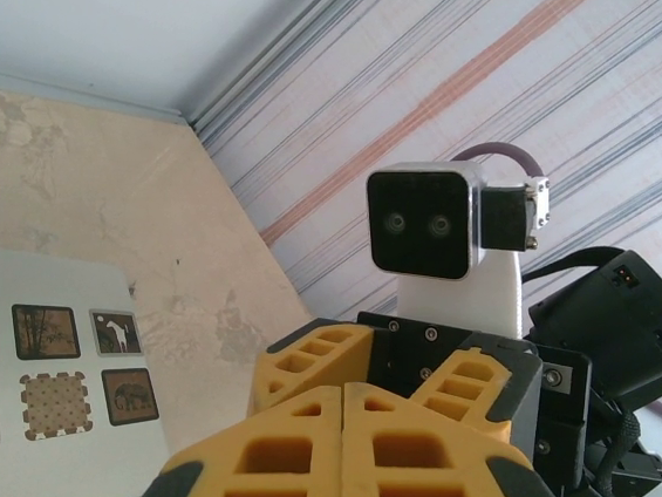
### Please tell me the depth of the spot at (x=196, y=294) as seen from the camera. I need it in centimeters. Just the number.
56.9

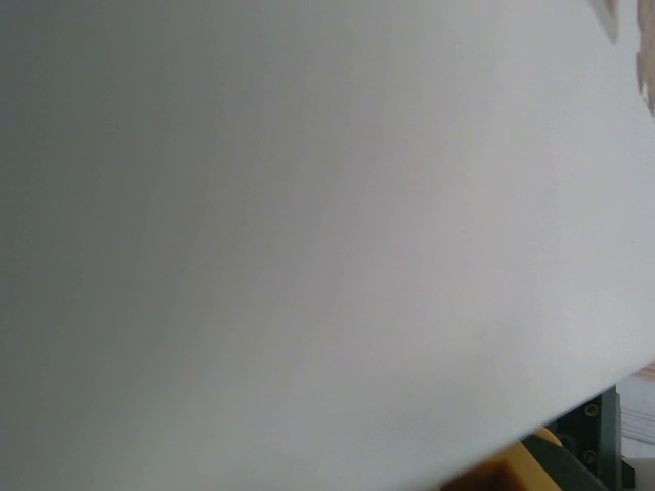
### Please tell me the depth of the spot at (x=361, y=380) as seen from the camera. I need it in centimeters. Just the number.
5.6

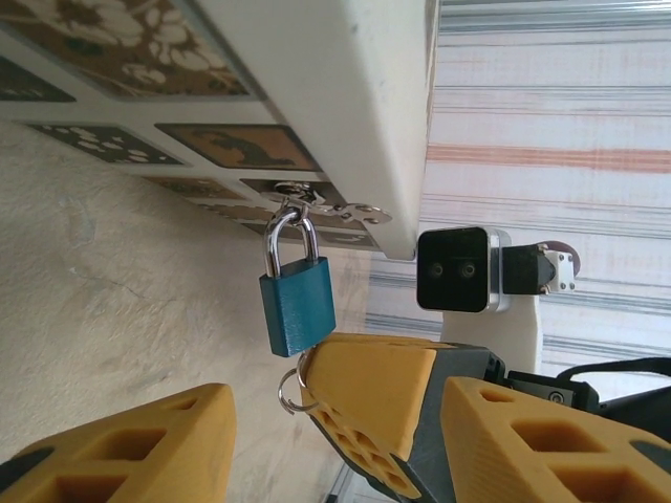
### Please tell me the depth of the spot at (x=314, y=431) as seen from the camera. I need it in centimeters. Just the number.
38.1

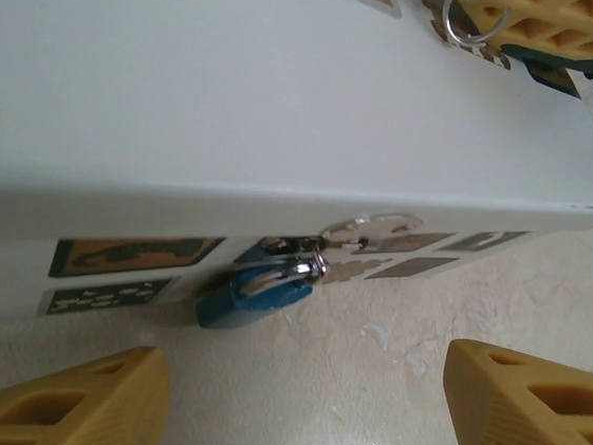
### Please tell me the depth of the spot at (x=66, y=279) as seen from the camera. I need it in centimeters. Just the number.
8.1

